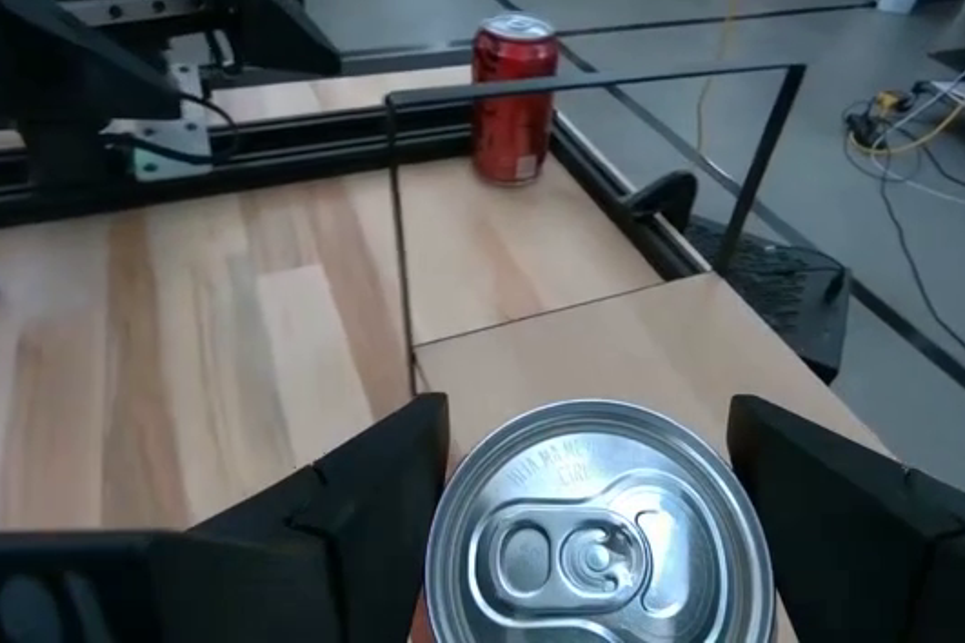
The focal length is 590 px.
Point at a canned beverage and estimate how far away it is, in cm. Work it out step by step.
Position in the image: (598, 545)
Edge pixels: (435, 521), (756, 521)
Size in pixels = 756 - 435 = 321 px
True size: about 5.0 cm
Distance = focal length * true size / size in pixels = 590 * 5.0 / 321 = 9.2 cm
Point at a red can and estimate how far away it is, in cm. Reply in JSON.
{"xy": [515, 44], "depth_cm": 42.2}
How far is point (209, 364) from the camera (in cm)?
34.3
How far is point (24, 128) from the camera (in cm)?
38.9
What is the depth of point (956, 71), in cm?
311.3
